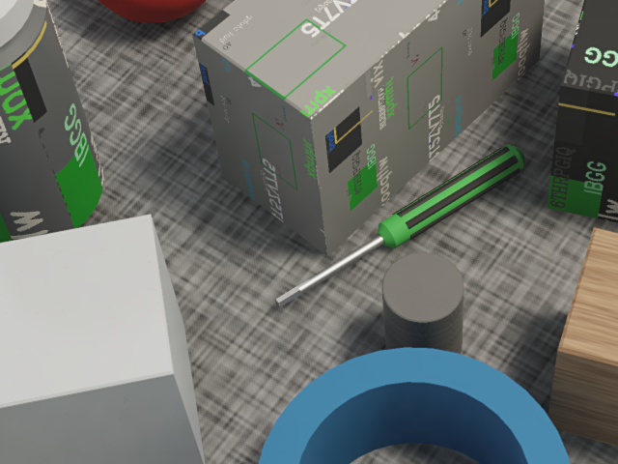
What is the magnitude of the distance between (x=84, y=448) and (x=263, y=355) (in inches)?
3.42

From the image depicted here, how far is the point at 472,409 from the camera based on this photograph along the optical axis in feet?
1.570

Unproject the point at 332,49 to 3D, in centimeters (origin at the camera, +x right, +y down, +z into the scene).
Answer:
(0.8, -6.5, 50.4)

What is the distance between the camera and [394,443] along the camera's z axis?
515mm

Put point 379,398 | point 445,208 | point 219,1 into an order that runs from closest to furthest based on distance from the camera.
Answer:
point 379,398 < point 445,208 < point 219,1

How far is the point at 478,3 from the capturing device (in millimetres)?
534

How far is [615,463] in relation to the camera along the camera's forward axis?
50.6 centimetres

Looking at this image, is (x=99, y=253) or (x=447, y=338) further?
(x=447, y=338)

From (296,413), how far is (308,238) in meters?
0.108

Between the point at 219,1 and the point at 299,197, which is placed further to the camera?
the point at 219,1

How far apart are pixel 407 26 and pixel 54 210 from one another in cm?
15.7

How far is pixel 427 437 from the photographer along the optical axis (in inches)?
20.12

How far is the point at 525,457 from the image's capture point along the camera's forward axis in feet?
1.503

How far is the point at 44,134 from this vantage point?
0.522 m

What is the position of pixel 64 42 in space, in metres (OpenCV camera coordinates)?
(-0.110, -0.085, 0.636)

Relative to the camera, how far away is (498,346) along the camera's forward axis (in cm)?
53.5

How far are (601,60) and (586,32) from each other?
14 mm
